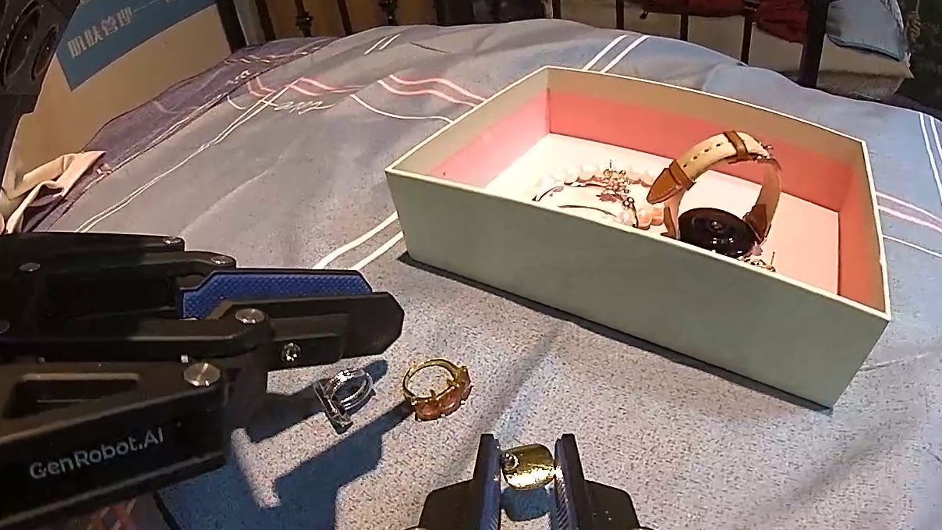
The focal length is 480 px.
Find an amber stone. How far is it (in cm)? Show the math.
Pixel: (436, 389)
Endpoints: (403, 398), (470, 378)
Size in pixels = √((470 - 403)² + (398 - 378)²) = 70 px
Real size ≈ 2.4 cm
Depth = focal length × real size / size in pixels = 480 × 2.4 / 70 = 16.5 cm
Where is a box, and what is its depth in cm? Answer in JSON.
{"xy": [635, 281], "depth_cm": 16.1}
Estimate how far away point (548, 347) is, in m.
0.178
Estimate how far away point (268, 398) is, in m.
0.167
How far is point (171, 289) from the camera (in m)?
0.114
